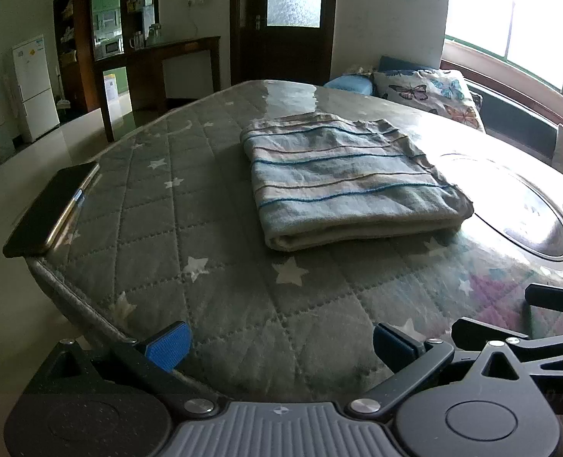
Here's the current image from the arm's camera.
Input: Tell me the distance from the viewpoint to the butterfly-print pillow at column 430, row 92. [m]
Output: 1.307 m or so.
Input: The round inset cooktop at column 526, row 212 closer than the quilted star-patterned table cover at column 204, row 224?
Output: no
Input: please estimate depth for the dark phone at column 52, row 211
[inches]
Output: Somewhere near 9.5 in.
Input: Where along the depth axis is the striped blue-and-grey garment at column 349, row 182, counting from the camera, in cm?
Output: Close to 25.0 cm.
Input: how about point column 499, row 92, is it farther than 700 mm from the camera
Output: yes
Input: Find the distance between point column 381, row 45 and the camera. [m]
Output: The camera is 1.585 m from point column 381, row 45.
